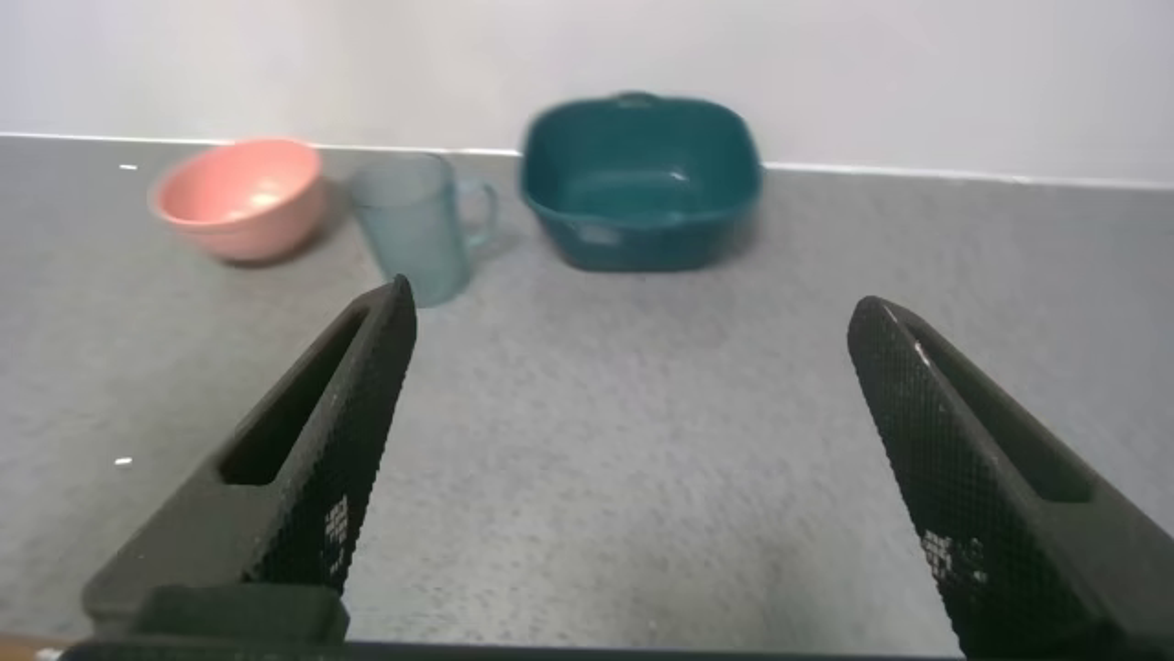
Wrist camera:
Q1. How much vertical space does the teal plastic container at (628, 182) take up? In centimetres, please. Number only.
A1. 8

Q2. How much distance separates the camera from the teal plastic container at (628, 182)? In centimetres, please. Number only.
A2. 63

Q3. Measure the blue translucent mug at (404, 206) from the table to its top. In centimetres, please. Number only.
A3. 11

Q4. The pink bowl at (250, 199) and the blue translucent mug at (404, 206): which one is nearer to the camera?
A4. blue translucent mug

